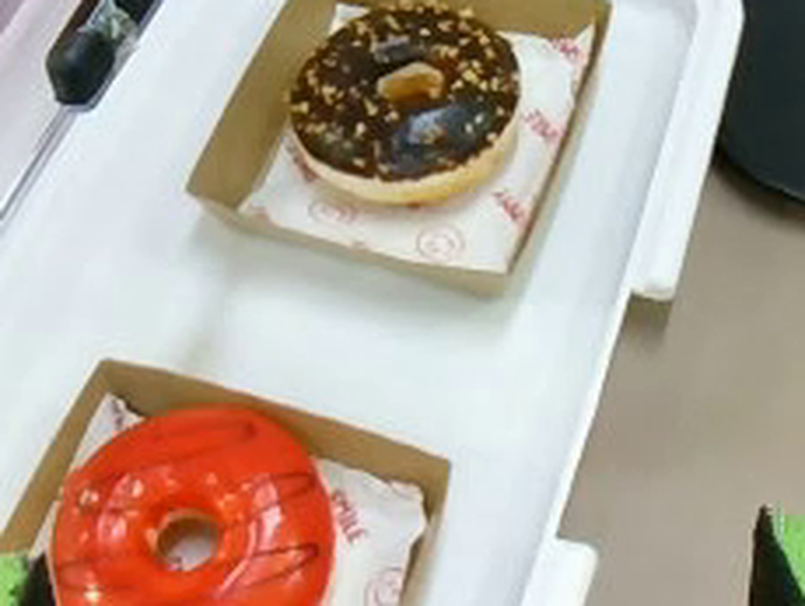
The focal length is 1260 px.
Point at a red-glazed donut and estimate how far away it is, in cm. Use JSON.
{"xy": [215, 471], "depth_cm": 39.9}
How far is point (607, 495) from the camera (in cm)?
42.5
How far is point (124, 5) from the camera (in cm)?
28.9
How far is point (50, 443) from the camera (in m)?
0.425
